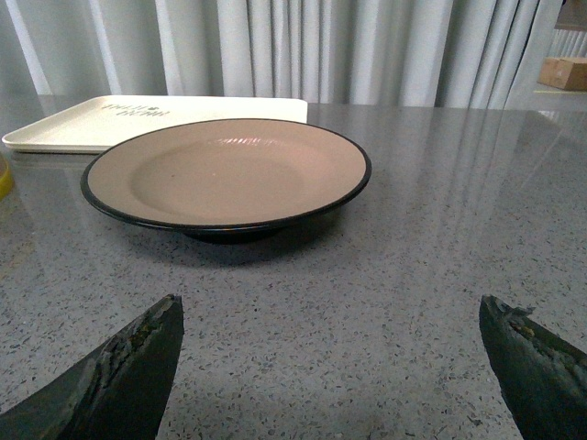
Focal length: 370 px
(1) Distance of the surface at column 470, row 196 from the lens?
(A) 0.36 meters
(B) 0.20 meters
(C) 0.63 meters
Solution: (A)
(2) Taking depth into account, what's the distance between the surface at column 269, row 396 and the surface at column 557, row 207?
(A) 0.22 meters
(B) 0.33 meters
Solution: (B)
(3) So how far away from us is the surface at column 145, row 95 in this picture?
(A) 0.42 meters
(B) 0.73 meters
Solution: (B)
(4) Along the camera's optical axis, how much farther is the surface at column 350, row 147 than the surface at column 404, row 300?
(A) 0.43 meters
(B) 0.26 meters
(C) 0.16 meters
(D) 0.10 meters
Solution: (D)
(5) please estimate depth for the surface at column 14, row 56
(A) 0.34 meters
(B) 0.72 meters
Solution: (B)
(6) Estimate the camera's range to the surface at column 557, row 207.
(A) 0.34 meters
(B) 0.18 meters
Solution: (A)
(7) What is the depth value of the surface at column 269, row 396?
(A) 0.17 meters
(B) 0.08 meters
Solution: (A)
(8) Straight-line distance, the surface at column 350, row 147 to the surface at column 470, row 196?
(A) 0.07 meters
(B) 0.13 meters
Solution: (B)
